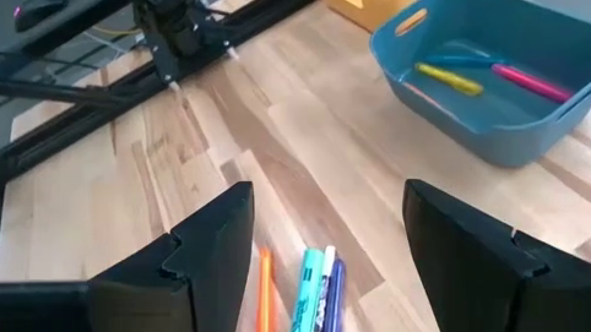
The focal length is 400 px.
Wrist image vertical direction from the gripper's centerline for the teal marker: Down.
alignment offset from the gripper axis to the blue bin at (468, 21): Right by 19.7 cm; up by 0.9 cm.
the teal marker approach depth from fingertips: 17.3 cm.
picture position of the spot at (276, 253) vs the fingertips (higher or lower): Lower.
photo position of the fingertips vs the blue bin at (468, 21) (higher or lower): Lower.
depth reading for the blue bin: 47.5 cm.
